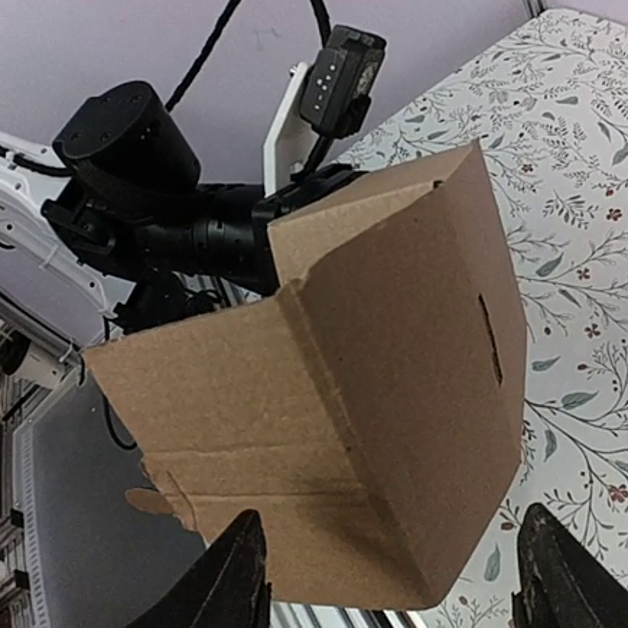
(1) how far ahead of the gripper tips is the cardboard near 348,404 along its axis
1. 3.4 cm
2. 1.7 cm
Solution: 2.
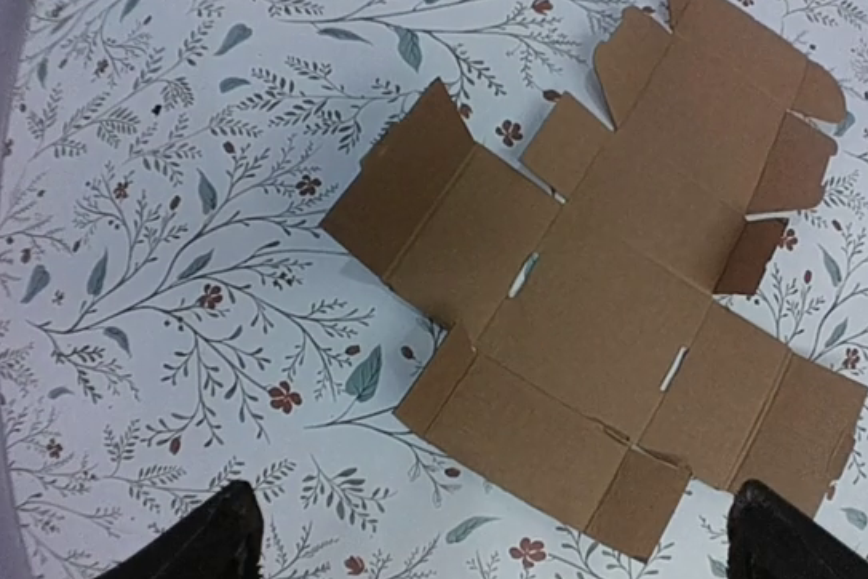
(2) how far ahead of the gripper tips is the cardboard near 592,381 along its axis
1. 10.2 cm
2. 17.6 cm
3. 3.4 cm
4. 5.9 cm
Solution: 2.
